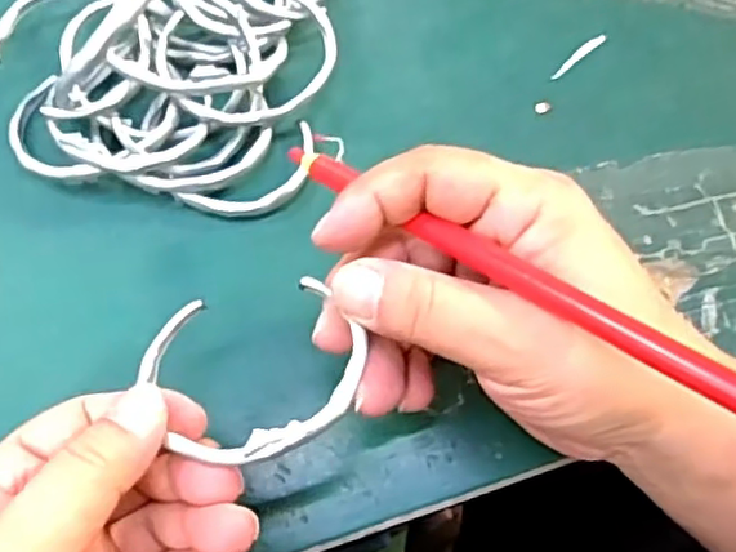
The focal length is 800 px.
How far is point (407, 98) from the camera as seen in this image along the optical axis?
1.051 feet

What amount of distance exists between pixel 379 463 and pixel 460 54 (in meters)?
0.17

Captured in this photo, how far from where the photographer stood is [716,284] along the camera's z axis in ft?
0.95

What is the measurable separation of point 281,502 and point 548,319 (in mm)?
113

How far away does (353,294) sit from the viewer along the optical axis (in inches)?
8.86

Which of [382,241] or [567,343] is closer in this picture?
[567,343]

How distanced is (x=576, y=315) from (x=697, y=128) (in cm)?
15.0

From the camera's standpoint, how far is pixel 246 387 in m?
0.28

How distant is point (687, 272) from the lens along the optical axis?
0.29 meters

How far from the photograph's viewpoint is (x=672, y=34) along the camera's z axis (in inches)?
12.90

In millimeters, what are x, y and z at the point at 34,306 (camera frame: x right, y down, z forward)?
(-117, 10, 286)

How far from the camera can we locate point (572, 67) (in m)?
0.32

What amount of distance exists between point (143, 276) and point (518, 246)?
14.1 cm

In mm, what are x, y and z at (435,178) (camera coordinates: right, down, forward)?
(19, -28, 223)

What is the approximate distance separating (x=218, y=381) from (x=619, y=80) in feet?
0.65

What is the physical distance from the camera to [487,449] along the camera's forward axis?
27.0cm

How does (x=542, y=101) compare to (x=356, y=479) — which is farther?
(x=542, y=101)

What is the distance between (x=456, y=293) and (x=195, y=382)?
0.358ft

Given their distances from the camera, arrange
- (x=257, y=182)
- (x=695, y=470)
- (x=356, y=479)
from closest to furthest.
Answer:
(x=695, y=470) → (x=356, y=479) → (x=257, y=182)

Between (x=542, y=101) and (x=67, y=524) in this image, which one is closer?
(x=67, y=524)

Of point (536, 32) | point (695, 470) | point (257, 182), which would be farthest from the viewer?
point (536, 32)

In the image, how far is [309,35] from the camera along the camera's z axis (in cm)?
32.3

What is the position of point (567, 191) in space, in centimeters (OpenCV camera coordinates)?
(5.8, -2.4, 22.7)
